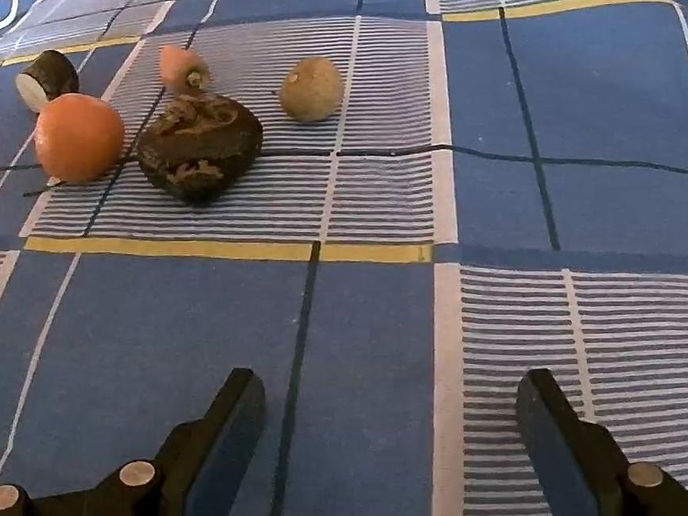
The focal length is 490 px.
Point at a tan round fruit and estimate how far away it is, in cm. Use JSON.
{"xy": [313, 86], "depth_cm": 17.9}
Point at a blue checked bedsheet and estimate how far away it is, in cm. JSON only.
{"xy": [605, 154], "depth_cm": 17.7}
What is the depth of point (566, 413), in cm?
9.0
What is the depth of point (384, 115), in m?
0.193
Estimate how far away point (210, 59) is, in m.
0.228
